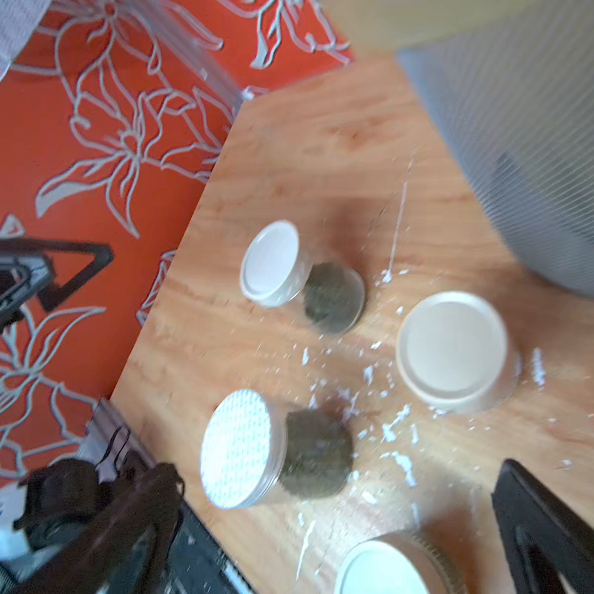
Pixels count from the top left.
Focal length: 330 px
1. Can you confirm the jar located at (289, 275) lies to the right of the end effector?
no
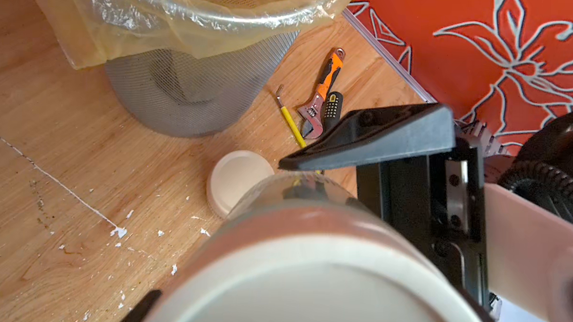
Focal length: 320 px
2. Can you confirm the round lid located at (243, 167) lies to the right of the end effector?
no
